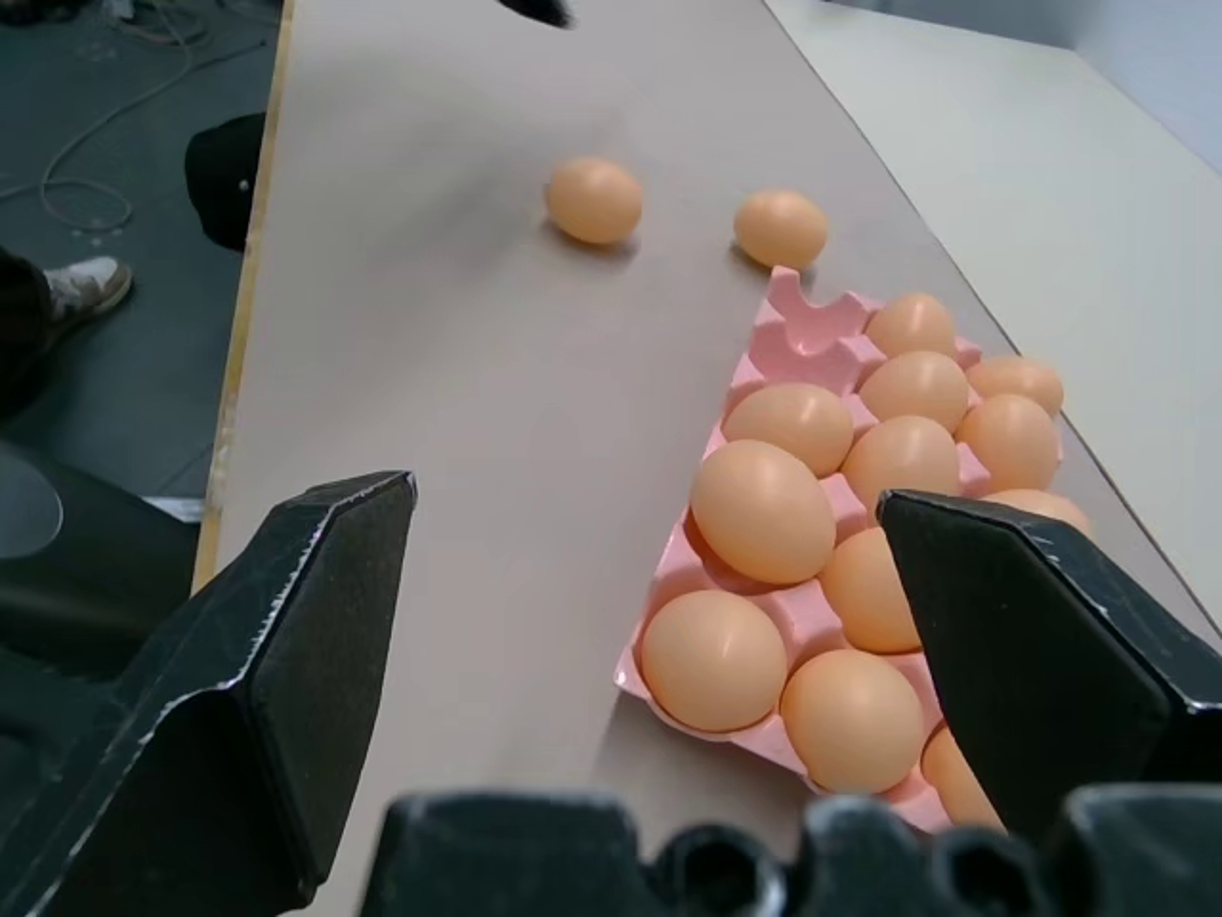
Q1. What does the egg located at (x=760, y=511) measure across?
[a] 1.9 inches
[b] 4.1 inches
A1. a

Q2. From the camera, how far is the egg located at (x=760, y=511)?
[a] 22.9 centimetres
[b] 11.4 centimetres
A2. a

